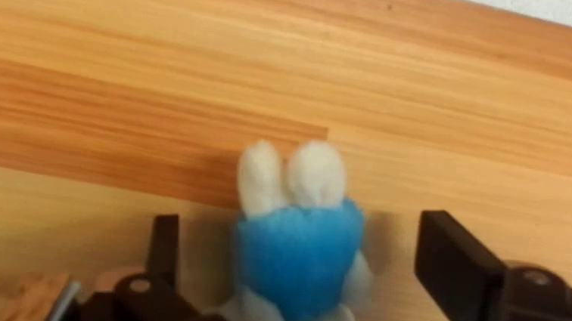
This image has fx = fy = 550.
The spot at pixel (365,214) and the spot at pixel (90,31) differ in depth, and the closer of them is the spot at pixel (90,31).
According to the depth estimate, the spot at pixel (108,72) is 178mm from the camera.
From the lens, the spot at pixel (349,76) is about 196mm away.
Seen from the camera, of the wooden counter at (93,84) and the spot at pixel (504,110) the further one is the spot at pixel (504,110).
